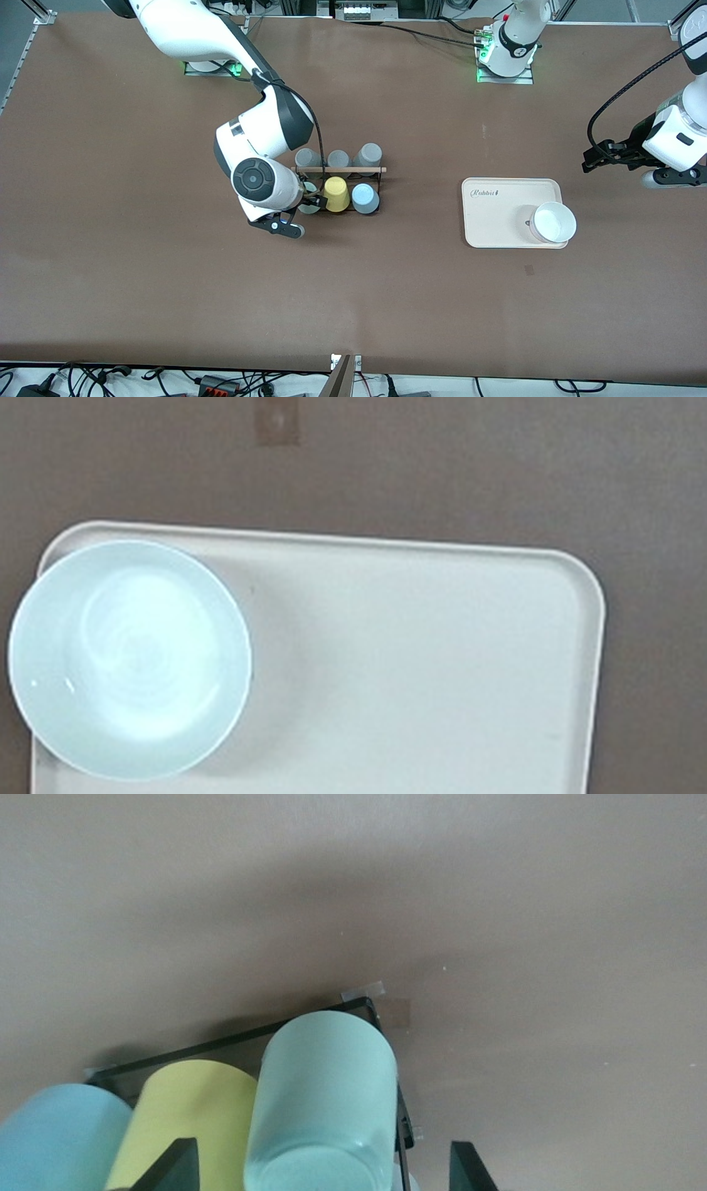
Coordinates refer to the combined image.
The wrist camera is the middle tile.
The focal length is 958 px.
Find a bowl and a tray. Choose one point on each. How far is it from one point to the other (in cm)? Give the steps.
Bowl: pixel (132, 662), depth: about 50.7 cm
Tray: pixel (439, 755), depth: about 53.2 cm
Gap in the image plane: about 17.5 cm
Depth gap = 53.2 - 50.7 = 2.5 cm
Distance = sqrt(gap in the image plane^2 + depth gap^2) = sqrt(17.5^2 + 2.5^2) = 17.7 cm
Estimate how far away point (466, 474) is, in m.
0.51
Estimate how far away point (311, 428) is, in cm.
51.0
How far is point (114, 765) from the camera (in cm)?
48.7
